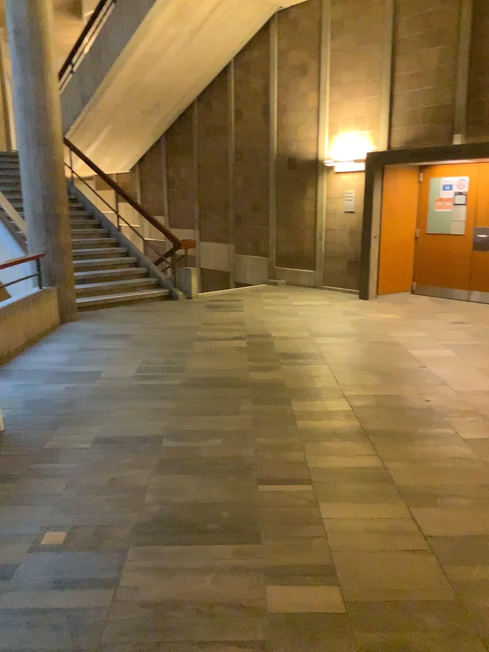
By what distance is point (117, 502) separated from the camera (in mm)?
2805

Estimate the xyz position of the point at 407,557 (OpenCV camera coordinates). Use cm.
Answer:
(71, 104, 235)

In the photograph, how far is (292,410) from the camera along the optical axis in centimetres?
402

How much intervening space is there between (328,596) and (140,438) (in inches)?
70.3

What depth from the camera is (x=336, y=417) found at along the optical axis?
389 centimetres

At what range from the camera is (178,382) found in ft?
15.2

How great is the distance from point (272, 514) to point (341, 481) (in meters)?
0.51

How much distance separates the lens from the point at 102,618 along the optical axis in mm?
2018

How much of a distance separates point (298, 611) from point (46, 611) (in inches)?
37.8

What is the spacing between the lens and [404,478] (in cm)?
303

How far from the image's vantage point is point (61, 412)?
13.1 ft

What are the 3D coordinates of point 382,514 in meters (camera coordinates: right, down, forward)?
(0.69, 0.97, 2.68)

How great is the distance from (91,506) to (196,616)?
0.96 metres

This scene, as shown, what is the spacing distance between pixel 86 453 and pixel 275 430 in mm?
1235

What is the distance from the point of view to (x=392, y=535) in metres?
2.51

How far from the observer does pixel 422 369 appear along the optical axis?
16.1ft

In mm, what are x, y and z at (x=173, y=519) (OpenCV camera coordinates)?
(-344, 982, 2645)

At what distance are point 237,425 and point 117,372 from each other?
63.4 inches
